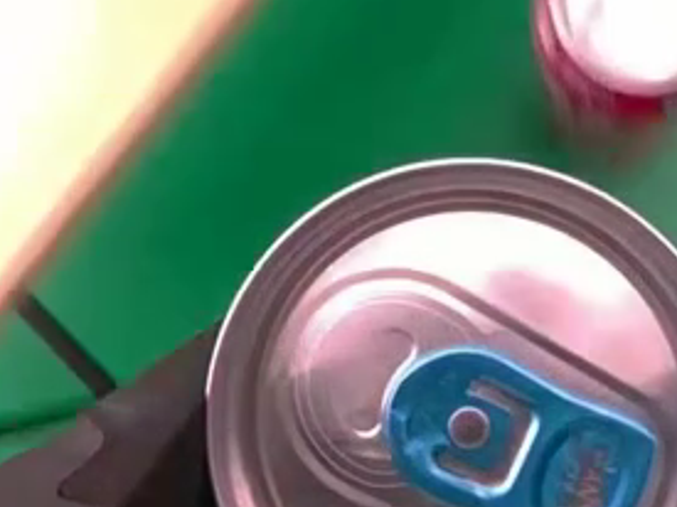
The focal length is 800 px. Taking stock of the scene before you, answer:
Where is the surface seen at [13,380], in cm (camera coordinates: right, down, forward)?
(-15.9, 6.2, 40.3)

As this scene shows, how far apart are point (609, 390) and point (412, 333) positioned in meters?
0.020

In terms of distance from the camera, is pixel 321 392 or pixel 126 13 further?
pixel 126 13

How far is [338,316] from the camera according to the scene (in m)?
0.080

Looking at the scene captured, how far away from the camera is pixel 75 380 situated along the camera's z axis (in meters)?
0.394

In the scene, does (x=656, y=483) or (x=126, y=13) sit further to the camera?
(x=126, y=13)

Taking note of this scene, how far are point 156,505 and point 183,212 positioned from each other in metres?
0.327

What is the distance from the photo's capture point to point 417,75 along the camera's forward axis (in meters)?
0.359

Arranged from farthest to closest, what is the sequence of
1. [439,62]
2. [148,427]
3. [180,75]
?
1. [439,62]
2. [180,75]
3. [148,427]

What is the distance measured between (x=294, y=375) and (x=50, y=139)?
0.603 ft

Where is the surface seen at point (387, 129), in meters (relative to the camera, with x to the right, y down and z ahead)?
(0.023, -0.057, 0.361)

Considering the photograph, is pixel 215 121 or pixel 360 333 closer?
pixel 360 333

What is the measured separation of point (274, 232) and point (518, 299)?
29.8 cm

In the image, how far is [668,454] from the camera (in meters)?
0.076

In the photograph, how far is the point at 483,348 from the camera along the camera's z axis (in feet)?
0.247

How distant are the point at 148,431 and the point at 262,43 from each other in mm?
328

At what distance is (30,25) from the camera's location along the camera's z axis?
0.797 ft

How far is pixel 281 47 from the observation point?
1.232ft

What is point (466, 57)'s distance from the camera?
35.4 cm

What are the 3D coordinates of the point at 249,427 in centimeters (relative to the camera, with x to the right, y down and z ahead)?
(-0.9, 1.7, 8.0)

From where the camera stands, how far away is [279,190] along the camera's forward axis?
14.65 inches

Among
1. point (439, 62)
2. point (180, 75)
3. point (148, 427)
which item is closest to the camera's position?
point (148, 427)
